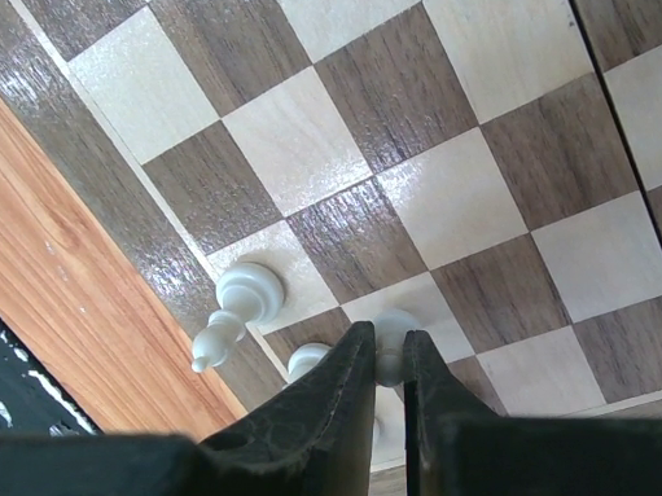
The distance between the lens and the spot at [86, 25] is 15.0 cm.
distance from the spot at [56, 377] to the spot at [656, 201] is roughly 24.5 cm
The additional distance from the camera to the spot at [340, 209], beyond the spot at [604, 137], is 2.9 cm.
